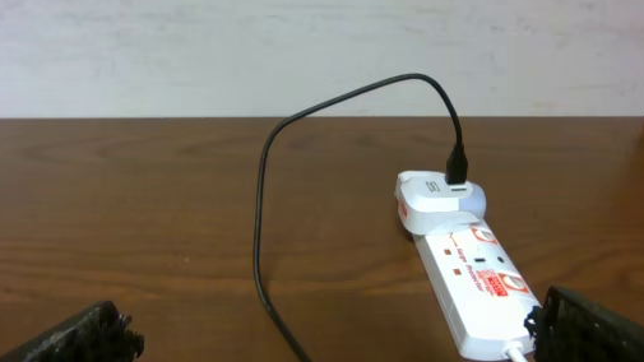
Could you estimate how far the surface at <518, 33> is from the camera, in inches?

Approximately 23.3 inches.

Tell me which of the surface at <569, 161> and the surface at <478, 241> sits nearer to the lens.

The surface at <478, 241>.

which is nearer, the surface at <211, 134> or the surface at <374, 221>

The surface at <374, 221>.

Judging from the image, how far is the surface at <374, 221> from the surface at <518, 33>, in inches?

Approximately 15.5 inches.

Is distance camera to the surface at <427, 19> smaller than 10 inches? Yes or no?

No.

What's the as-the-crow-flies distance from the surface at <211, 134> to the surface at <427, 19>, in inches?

Approximately 13.3 inches.

